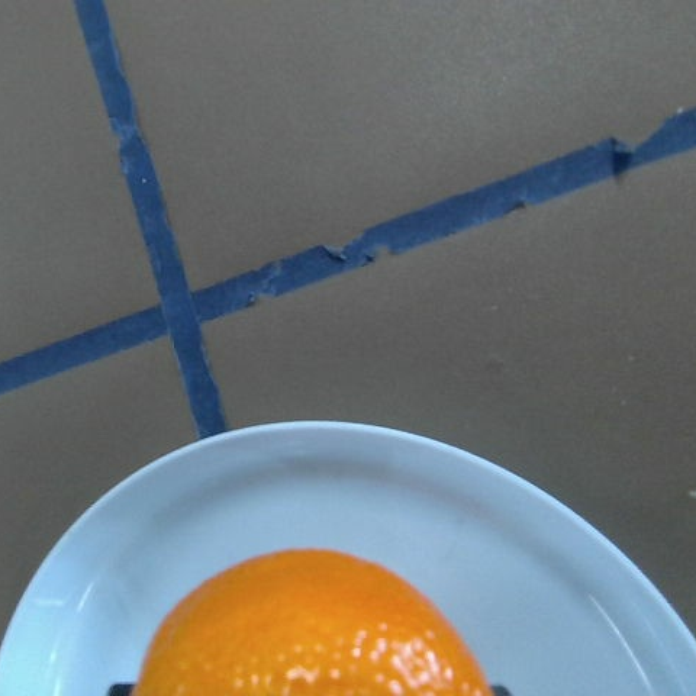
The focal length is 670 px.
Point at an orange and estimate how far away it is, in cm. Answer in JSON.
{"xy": [311, 622], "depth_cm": 12.8}
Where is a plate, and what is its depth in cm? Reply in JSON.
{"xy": [558, 615], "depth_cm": 16.2}
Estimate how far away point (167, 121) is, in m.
0.210
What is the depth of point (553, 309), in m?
0.173
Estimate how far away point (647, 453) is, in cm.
16.4
